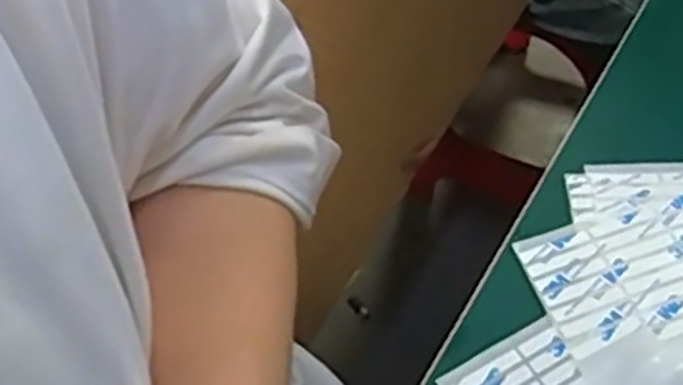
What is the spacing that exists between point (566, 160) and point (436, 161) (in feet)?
2.92

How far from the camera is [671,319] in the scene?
36.1 cm

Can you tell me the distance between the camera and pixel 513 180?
1.23 m

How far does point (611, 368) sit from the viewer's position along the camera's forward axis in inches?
13.82

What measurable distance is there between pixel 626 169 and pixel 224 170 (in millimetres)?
188

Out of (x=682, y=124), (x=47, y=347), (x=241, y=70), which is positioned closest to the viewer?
(x=47, y=347)

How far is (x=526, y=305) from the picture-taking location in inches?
14.80

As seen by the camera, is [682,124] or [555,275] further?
[682,124]

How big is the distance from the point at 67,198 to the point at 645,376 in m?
0.23

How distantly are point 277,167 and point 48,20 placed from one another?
13.6 centimetres

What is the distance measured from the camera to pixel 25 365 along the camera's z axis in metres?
0.23

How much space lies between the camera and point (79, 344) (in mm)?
248

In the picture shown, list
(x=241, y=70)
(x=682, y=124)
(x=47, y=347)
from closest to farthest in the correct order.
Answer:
(x=47, y=347) < (x=241, y=70) < (x=682, y=124)

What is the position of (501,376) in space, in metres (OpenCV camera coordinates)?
(0.064, 0.073, 0.355)

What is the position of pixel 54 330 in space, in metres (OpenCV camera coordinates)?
(-0.070, 0.034, 0.244)

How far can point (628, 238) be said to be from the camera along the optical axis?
0.39 m

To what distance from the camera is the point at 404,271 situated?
1.40 m

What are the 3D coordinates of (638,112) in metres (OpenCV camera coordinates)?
(0.155, -0.041, 0.448)

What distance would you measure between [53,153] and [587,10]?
0.70m

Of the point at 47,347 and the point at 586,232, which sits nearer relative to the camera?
the point at 47,347

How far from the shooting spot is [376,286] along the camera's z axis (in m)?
1.42

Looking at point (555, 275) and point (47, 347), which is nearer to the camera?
point (47, 347)

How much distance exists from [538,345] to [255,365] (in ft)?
0.41
